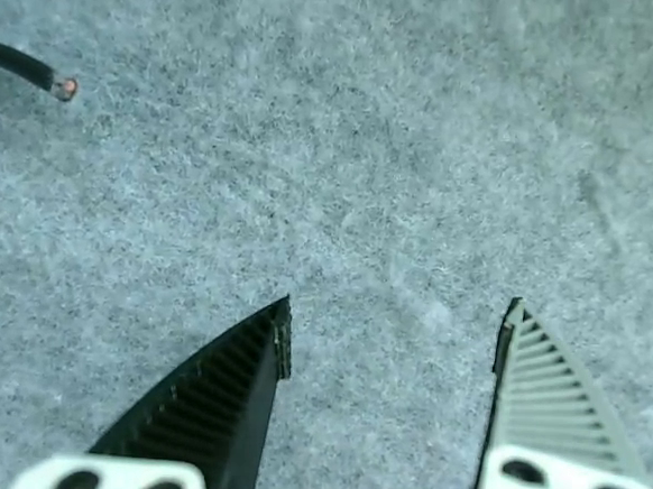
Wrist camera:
Which one is closer up, point <290, 130> or point <571, 344>?
Answer: Point <290, 130>.
Quick one: depth of point <211, 164>? A rough figure will do.
Answer: 14 cm.
Work out how far point <80, 425> is from the camera's viewpoint. A rough figure will do.
Answer: 15 cm.
What distance is point <617, 171> from the camera at? A rough figure will do.
Answer: 16 cm.
Can you tell how far point <641, 437> is from the camera? A rough figure will do.
Answer: 19 cm.
Tell me how far into the scene point <132, 268> sits, measured from the camera. A rough figure will do.
Answer: 15 cm.
Compute the norm of the vector from point <641, 437> to point <617, 171>. A rough figure will do.
Answer: 10 cm.
